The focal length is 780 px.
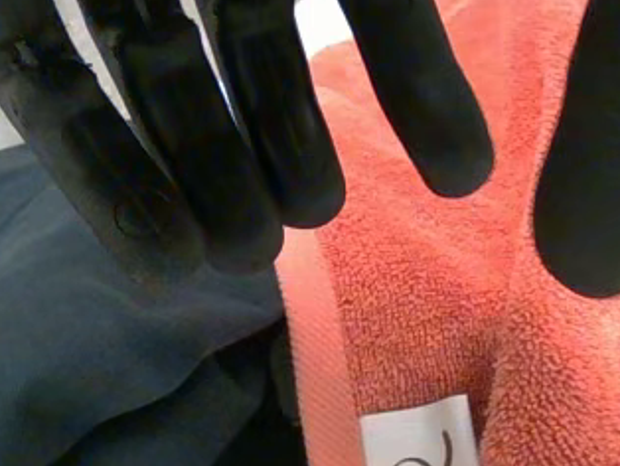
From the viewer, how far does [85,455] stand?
0.636 ft

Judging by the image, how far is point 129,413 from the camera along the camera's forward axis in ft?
0.671

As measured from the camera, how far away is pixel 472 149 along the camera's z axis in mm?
136

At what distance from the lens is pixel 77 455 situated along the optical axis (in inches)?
7.60
